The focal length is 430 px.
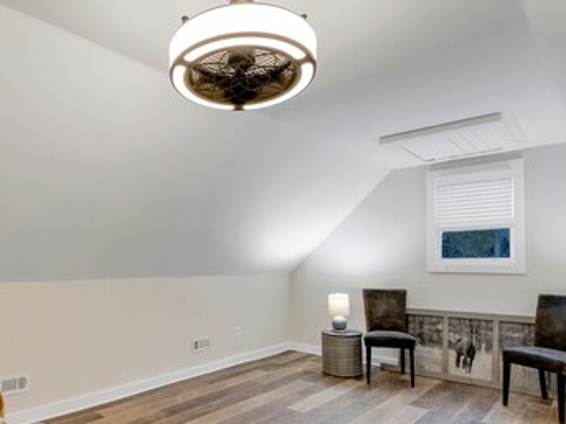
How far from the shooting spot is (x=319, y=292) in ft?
18.3

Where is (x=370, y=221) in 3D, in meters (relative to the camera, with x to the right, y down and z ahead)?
(0.97, 0.16, 5.31)

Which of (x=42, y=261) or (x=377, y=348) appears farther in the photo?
(x=377, y=348)

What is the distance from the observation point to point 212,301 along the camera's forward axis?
181 inches

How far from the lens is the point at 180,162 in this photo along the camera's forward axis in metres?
3.04

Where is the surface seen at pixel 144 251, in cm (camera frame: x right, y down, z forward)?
(-121, 35, 352)

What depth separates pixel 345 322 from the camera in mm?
4815

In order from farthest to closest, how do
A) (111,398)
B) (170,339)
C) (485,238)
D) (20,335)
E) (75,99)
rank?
(485,238) → (170,339) → (111,398) → (20,335) → (75,99)

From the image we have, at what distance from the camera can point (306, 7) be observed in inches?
79.6

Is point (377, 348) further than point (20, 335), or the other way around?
point (377, 348)

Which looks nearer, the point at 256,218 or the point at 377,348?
the point at 256,218

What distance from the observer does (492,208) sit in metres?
4.76

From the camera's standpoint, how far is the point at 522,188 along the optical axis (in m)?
4.63

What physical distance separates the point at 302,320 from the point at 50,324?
3418mm

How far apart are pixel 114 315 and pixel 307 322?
2.83 metres

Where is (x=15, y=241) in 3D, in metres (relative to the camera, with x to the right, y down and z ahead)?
(-1.80, 0.20, 2.60)

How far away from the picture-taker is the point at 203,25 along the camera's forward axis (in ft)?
4.52

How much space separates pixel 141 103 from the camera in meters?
2.51

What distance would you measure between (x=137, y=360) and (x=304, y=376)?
1.79 metres

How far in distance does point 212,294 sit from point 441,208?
2608mm

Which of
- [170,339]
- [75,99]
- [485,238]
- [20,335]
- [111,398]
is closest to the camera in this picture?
[75,99]

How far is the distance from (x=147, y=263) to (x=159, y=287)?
1.34 feet

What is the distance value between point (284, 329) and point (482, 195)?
9.07ft
